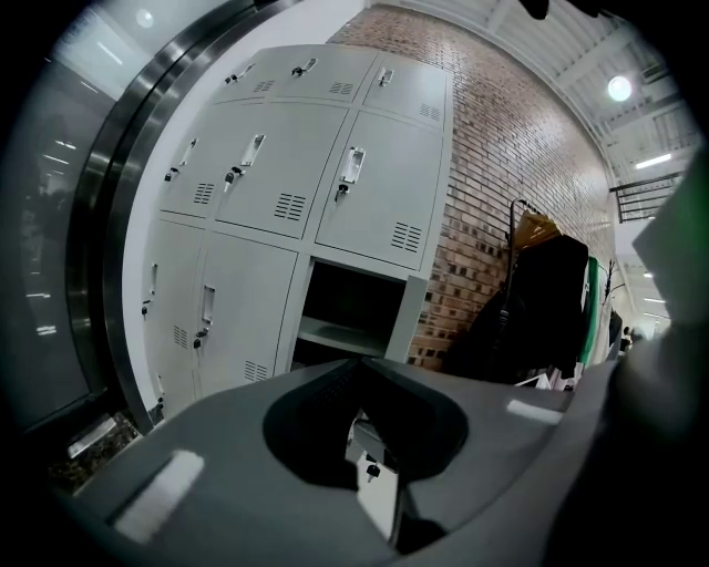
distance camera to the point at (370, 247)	15 inches
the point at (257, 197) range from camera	14 inches
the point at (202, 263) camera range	14 inches
